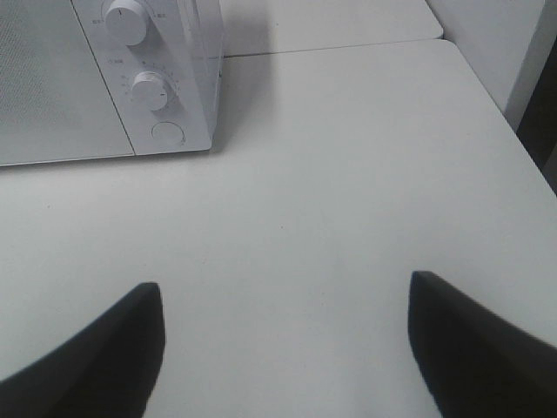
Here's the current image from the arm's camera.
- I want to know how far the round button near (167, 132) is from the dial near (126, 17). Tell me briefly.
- 0.141 m or so.
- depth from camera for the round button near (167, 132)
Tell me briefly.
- Maybe 0.498 m.
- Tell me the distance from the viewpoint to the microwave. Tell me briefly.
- The camera is 0.443 m from the microwave.
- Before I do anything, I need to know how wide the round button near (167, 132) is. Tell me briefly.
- 0.035 m, roughly.
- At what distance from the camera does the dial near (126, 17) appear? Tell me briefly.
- Looks like 0.386 m.
